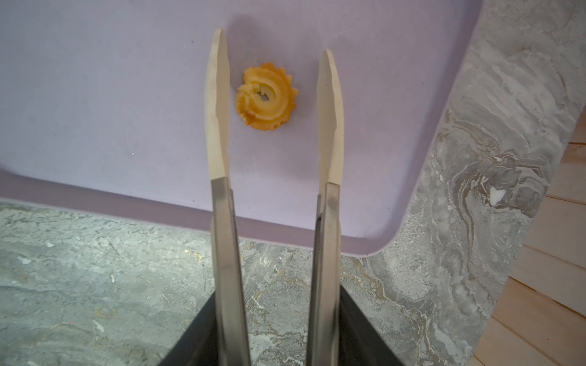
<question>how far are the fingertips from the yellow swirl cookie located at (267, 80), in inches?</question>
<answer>4.6 in, roughly.</answer>
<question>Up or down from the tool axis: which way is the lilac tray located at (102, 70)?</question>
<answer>Move up.</answer>
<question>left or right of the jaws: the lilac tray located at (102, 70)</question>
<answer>I'd say left.</answer>
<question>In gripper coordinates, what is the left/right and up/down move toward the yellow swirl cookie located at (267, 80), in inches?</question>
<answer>Go 0.6 in left and 3.3 in up.</answer>
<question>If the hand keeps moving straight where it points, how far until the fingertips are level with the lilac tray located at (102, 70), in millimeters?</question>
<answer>75 mm forward.</answer>
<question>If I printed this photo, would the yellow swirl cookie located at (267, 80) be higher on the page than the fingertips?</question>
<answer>Yes.</answer>
